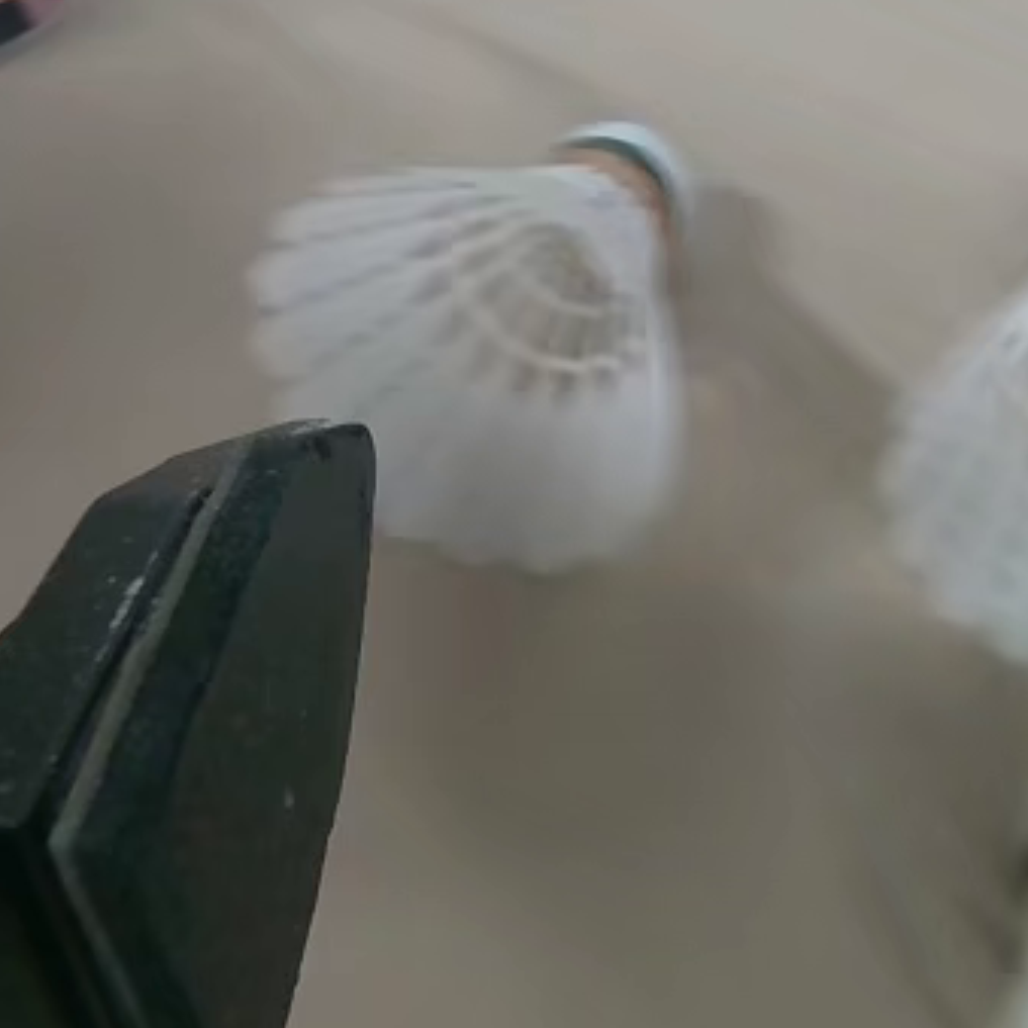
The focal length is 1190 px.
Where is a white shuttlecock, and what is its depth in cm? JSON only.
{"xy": [474, 313], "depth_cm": 18.5}
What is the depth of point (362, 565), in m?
0.097
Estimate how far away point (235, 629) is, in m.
0.067
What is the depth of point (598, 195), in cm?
19.4
